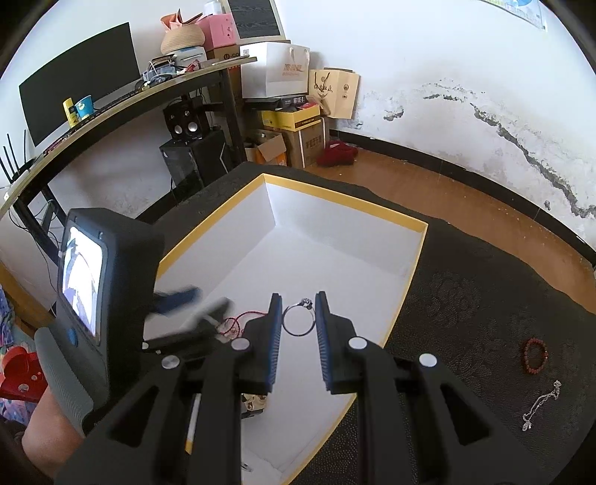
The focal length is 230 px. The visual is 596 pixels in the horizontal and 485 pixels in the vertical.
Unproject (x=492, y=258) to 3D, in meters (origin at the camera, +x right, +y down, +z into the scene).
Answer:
(0.348, 0.025, 0.303)

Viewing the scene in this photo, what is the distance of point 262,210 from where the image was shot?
35.7 cm

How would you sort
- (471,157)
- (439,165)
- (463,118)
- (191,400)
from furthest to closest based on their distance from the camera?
(439,165)
(471,157)
(463,118)
(191,400)

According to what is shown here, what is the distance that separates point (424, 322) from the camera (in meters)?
0.258

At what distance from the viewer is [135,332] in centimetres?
8.0

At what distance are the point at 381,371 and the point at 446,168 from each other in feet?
5.170

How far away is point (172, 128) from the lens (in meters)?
0.887

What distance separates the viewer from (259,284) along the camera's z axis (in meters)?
0.324

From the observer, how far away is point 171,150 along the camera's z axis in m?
0.951

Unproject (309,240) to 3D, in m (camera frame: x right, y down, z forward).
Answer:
(0.015, -0.008, 0.368)

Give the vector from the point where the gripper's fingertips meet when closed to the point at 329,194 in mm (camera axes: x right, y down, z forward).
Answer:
(36, -100, 152)

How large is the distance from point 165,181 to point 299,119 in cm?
86.8

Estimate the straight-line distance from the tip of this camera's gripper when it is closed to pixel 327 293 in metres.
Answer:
0.180

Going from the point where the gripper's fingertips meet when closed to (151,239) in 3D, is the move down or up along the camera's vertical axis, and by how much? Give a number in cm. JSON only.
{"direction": "up", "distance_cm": 3.9}

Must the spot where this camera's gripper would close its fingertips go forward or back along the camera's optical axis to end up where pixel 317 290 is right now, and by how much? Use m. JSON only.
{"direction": "forward", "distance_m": 0.179}

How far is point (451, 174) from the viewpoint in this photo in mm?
1206

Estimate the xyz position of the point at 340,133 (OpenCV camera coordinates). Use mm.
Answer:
(306, -842, 1568)

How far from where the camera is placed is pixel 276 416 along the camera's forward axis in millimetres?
201

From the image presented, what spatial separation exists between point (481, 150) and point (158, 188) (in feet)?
6.509

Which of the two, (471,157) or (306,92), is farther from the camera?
(306,92)

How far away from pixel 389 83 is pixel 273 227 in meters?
1.337

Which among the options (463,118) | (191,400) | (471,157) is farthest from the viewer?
(471,157)

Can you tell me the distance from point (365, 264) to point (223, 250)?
0.207 meters

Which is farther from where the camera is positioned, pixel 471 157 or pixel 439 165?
pixel 439 165

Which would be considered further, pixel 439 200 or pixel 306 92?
pixel 306 92

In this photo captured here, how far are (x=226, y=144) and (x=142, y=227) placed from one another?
108.8 cm

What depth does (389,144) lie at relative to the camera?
4.533 ft
